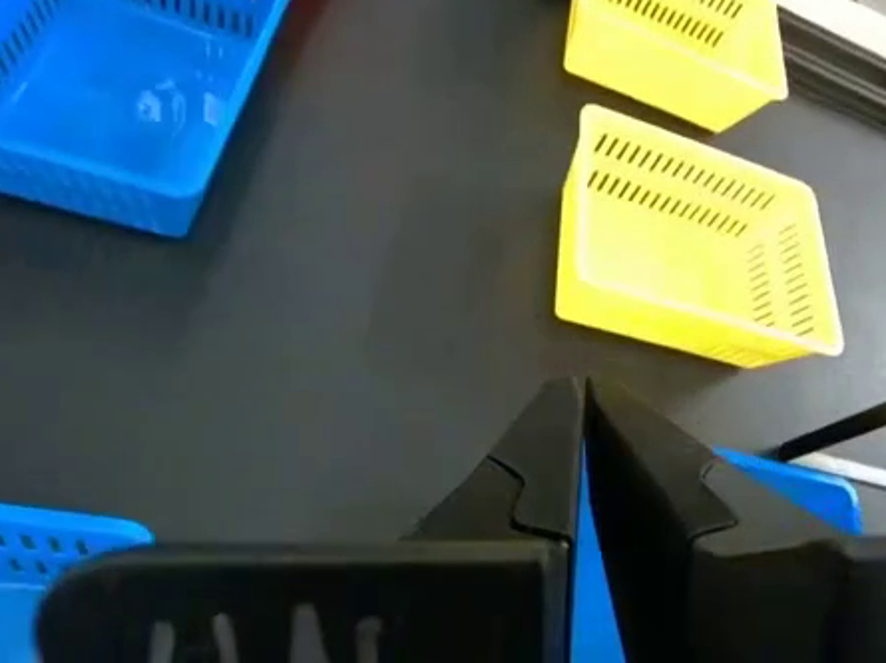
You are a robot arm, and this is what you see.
### Is the arm lined up on the yellow basket seen at (693, 265), give or take 2 inches? Answer yes or no.
no

### Looking at this photo, what's the depth of the yellow basket seen at (693, 265)?
Along the camera's viewing axis, the yellow basket seen at (693, 265) is 15.6 inches out.

### What direction, left or right, puts the gripper in line with the blue basket seen at (84, 48)?
To reach the blue basket seen at (84, 48), the hand has to go left.

### Along the tool's pointing axis, how far past the tip is the blue basket seen at (84, 48)?
The remaining forward travel before the fingers are even with the blue basket seen at (84, 48) is 9.2 inches.

### Looking through the gripper camera, what's the vertical distance between the gripper's aim line and the blue basket seen at (84, 48)?
Viewed through the wrist-mounted camera, the blue basket seen at (84, 48) is displaced vertically from the gripper's boresight by 2.4 inches up.

